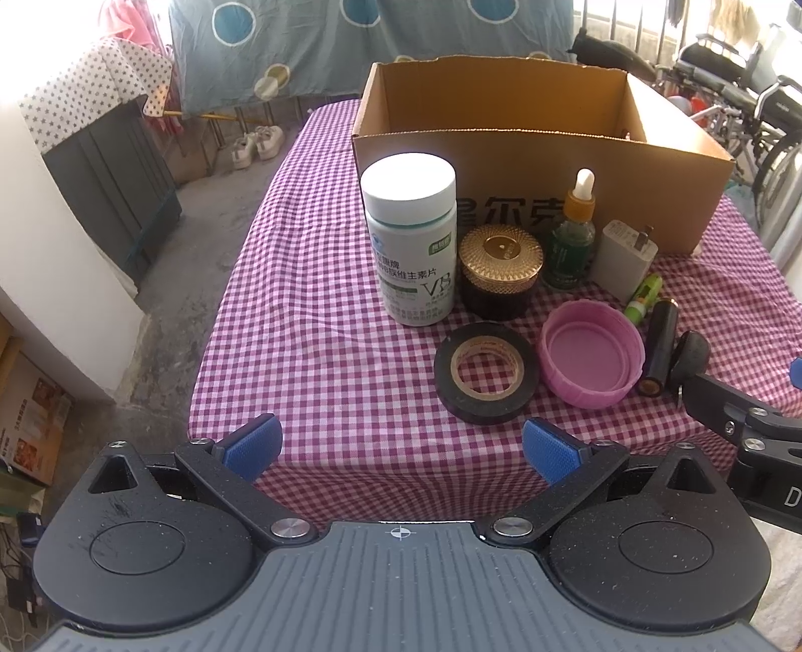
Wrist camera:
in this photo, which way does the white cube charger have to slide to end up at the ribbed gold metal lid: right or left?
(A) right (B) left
B

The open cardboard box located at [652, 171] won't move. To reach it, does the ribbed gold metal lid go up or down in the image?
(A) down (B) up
B

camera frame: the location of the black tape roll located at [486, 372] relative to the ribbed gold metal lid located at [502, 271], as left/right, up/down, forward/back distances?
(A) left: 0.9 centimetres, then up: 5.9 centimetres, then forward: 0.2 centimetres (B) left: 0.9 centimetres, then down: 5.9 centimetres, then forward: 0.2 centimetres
B

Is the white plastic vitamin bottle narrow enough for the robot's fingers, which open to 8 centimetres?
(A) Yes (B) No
A

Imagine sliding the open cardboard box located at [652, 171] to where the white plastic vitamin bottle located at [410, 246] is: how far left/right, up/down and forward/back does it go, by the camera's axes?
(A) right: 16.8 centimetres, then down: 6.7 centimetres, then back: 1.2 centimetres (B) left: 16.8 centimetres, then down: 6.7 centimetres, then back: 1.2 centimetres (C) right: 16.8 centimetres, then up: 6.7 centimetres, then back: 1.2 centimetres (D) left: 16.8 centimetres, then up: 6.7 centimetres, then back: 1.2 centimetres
B

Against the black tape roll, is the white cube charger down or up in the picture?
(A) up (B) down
A

